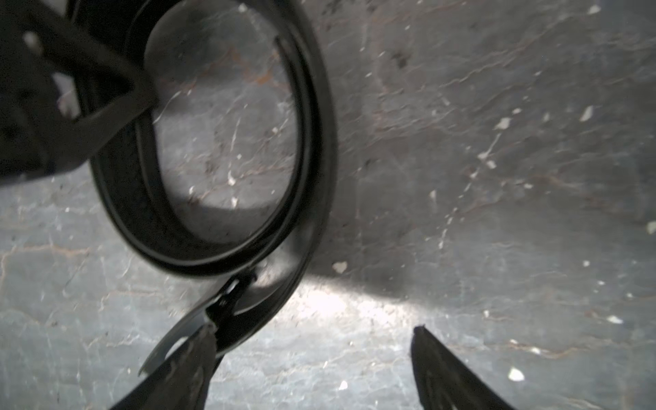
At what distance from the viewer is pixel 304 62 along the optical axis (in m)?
0.120

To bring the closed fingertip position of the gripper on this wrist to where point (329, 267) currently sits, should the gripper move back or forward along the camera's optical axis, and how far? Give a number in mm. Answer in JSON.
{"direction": "forward", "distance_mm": 44}

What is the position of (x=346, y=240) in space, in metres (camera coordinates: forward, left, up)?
(0.137, -0.017, -0.019)

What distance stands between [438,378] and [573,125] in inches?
5.26

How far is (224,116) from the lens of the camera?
0.461 feet

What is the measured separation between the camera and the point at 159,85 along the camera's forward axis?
0.144 meters

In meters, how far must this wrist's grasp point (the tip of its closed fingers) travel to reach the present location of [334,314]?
0.049

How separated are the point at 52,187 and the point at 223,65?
0.492ft

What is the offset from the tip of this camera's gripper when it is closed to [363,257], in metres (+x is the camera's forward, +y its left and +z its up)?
(0.041, -0.026, 0.022)

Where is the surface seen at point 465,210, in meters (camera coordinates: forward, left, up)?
(0.127, -0.081, -0.003)

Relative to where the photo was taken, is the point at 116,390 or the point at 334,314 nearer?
the point at 334,314

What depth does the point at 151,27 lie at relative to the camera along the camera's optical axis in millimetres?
141

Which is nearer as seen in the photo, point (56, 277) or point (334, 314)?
point (334, 314)

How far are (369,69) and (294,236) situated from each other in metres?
0.098

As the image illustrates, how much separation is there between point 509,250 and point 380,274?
70 mm

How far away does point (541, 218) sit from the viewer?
4.80 inches

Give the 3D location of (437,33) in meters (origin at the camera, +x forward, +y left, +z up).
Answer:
(0.121, -0.063, 0.085)

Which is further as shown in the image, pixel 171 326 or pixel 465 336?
pixel 171 326

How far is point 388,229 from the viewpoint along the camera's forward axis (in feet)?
0.436

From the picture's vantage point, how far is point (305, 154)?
0.123 metres

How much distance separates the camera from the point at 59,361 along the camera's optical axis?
0.176m

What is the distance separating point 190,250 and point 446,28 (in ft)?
0.604

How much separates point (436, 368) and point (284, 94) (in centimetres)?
13.9

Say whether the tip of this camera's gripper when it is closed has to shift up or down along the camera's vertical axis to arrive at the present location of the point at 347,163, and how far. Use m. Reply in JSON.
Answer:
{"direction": "up", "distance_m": 0.073}

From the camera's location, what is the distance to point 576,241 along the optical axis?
121 mm
